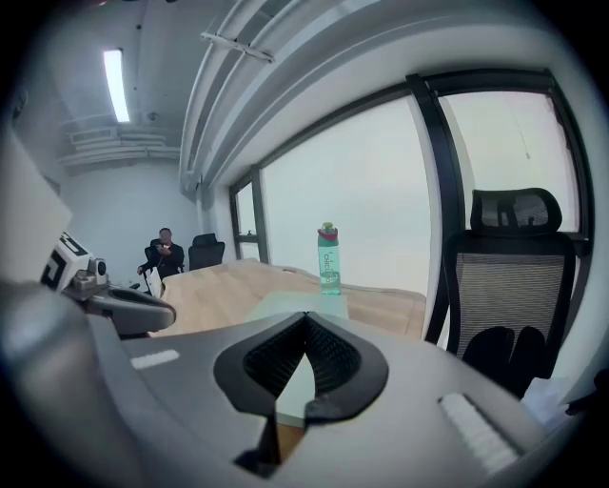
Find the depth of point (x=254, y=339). Approx. 6.1 cm
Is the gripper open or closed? The gripper's fingertips are together, so it looks closed.
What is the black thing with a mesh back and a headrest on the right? An office chair
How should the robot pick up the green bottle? Open the gripper, grasp the bottle around its middle, and keep it upright while lifting.
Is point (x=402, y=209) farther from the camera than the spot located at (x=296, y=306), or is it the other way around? Point (x=402, y=209)
